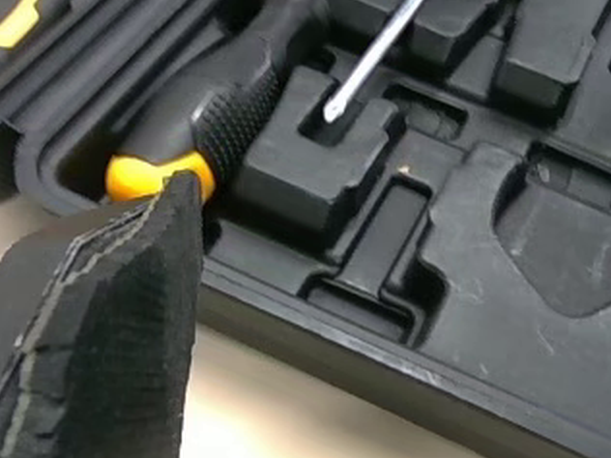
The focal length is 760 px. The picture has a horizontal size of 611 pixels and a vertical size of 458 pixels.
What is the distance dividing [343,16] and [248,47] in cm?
3.6

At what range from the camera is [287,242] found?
19.1cm

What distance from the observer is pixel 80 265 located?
0.236 ft

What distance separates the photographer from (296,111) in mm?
201

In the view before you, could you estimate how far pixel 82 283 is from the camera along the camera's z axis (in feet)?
0.226

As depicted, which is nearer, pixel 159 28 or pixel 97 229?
pixel 97 229

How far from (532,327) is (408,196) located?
0.172 ft

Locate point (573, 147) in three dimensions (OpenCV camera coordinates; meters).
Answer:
(0.078, -0.024, 0.215)

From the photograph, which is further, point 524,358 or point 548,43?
point 548,43

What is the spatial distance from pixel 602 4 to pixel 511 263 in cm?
10.4

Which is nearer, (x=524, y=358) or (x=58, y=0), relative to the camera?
(x=524, y=358)

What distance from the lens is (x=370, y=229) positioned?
0.194 m

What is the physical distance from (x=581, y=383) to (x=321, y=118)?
9.6 cm

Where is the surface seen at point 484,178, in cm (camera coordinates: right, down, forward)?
(4.6, -1.3, 19.2)

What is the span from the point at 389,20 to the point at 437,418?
0.118m

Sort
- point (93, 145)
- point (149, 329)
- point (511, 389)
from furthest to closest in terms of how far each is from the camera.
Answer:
point (93, 145) → point (511, 389) → point (149, 329)

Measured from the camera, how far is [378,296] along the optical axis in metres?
0.184

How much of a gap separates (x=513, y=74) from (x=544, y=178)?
31 mm

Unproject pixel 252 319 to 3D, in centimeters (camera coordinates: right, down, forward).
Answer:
(-1.1, 2.0, 16.9)

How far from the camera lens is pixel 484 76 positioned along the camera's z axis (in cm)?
22.6

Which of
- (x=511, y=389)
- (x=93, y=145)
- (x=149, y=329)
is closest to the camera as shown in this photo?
(x=149, y=329)

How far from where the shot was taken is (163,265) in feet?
0.277

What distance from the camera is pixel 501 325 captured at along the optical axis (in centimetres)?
16.7
